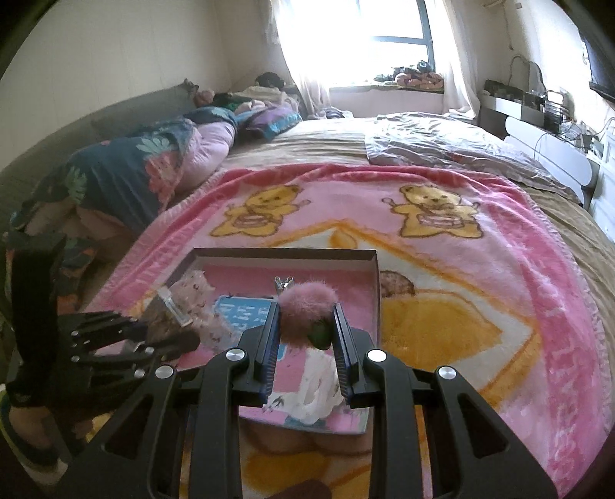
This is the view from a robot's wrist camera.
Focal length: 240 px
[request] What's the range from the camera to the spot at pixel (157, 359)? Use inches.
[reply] 5.2 in
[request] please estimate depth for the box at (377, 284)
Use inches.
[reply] 10.6 in
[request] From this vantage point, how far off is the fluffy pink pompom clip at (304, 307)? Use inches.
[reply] 4.7 in
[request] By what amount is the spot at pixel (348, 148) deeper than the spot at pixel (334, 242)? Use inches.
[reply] 16.9 in
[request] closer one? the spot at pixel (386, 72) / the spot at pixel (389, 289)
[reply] The spot at pixel (389, 289)
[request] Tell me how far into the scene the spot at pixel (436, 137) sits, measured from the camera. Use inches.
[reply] 32.6 in
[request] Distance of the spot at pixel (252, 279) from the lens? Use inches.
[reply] 13.7 in
